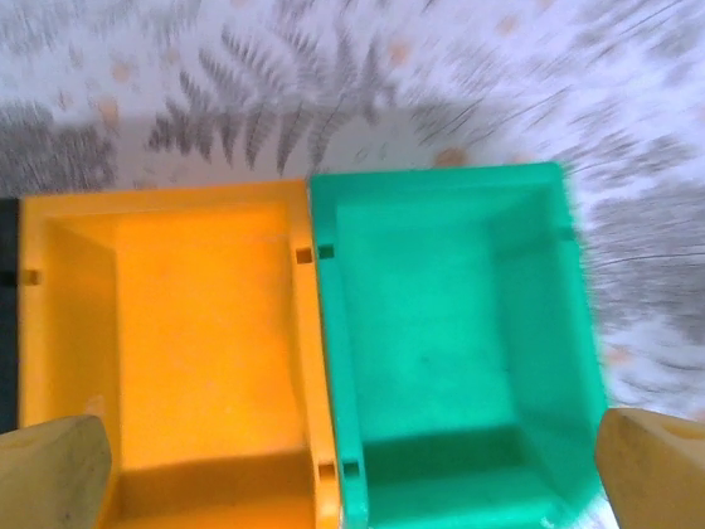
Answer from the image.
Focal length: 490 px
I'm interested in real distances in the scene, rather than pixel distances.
Between the spot at (207, 200) and the spot at (518, 52), the distance is 23.8 centimeters.
A string stretched from the spot at (398, 518) to the spot at (529, 87) would measure 27.0 centimeters.
Of the spot at (398, 518) and the spot at (390, 287), the one sitting further away is the spot at (390, 287).
distance from the spot at (433, 198) to the spot at (390, 287) is roughly 7.1 centimeters
From where the picture was taken, the spot at (569, 139) is about 32.0 centimeters away.
